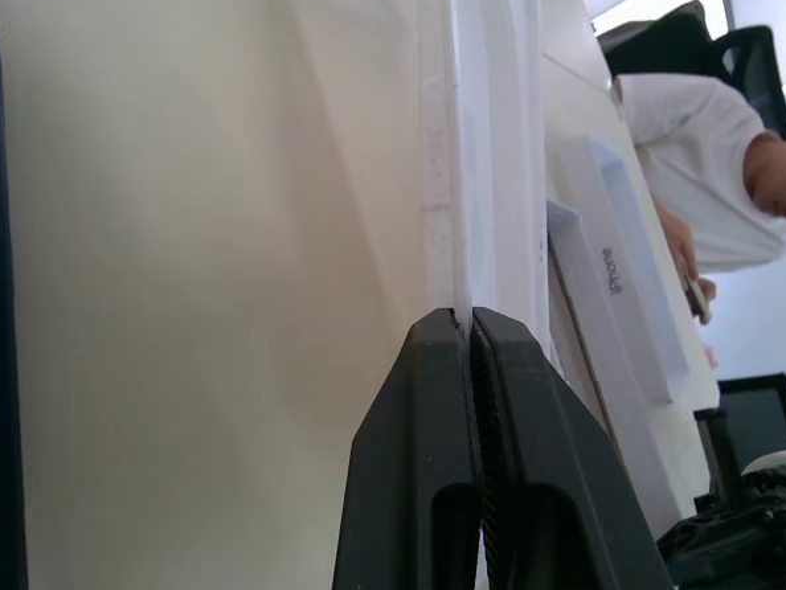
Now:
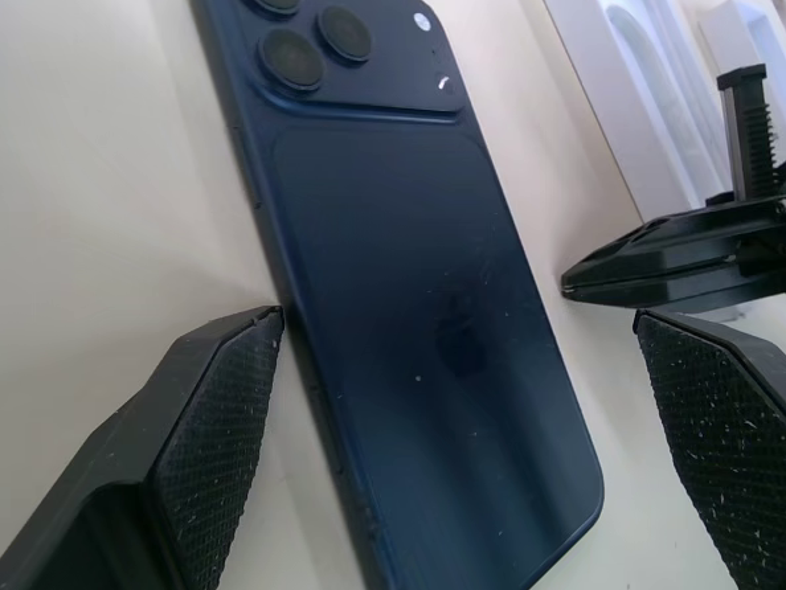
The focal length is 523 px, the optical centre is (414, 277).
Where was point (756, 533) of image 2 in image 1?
on the gripper
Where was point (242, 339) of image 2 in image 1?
on the gripper
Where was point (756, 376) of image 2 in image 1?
on the gripper
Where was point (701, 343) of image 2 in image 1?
on the gripper
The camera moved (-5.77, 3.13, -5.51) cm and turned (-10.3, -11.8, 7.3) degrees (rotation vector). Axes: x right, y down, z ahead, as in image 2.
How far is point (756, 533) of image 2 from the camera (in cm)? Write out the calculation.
Same point in image 1: it moves with the camera, so can't triangulate
Estimated depth: about 6.7 cm
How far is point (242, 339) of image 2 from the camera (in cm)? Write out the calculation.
Same point in image 1: it moves with the camera, so can't triangulate
Estimated depth: about 8.0 cm
